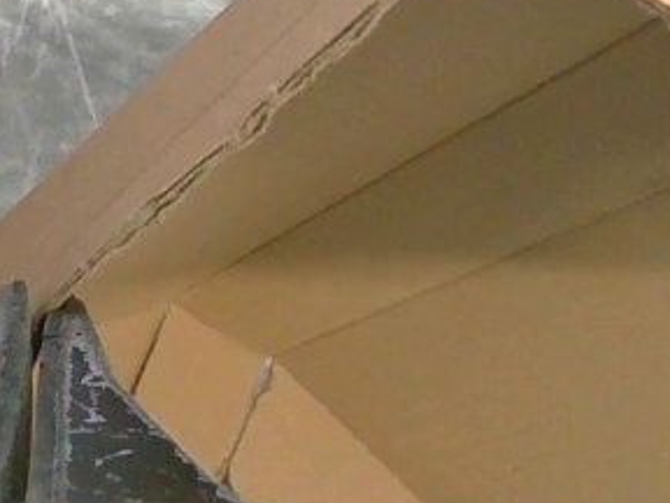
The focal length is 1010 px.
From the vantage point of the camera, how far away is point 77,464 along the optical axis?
0.08 m

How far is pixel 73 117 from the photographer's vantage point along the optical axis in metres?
0.46

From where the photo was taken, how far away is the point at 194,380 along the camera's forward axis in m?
0.39

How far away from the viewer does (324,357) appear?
1.319ft

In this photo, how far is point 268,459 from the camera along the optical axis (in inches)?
15.78

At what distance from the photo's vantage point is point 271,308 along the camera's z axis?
0.39 metres
